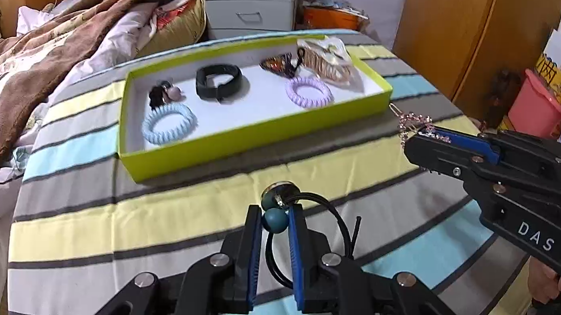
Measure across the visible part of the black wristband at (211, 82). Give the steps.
True size: about 5.1 cm
Edge pixels: (195, 82), (241, 82)
Size in pixels = 241 - 195 = 46 px
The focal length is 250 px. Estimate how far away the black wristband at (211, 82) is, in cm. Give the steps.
Depth = focal length * true size / size in pixels = 250 * 5.1 / 46 = 27.7 cm
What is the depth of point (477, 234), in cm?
16.0
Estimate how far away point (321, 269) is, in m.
0.075
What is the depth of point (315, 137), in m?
0.233
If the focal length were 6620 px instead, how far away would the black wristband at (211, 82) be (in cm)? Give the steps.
Depth = focal length * true size / size in pixels = 6620 * 5.1 / 46 = 734.0 cm
